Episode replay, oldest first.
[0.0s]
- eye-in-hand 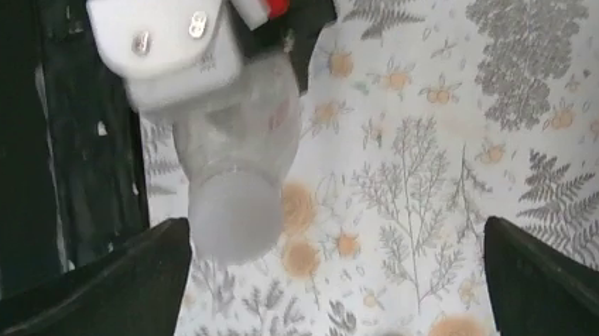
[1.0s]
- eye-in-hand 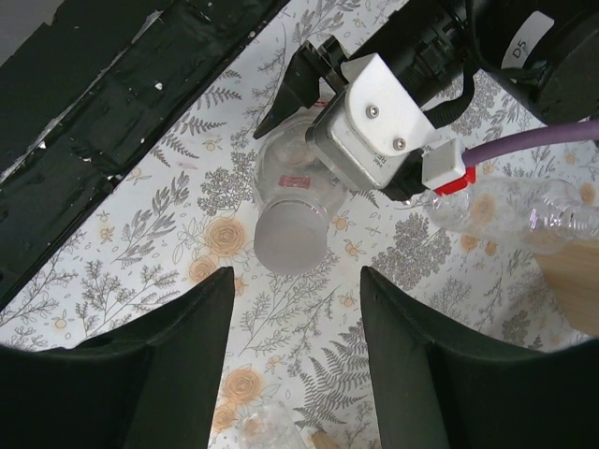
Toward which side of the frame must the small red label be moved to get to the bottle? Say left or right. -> right
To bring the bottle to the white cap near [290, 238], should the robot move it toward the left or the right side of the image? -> left
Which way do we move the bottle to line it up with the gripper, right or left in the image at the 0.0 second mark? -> right
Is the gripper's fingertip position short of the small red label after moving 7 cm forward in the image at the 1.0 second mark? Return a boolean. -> false
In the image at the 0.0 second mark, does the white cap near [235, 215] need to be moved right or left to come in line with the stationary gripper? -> right
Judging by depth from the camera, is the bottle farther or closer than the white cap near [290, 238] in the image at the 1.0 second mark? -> farther
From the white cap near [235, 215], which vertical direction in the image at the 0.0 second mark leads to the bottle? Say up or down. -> up
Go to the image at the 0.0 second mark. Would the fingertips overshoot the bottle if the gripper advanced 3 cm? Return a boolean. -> false
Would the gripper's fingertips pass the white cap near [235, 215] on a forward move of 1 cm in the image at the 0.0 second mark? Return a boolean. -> false
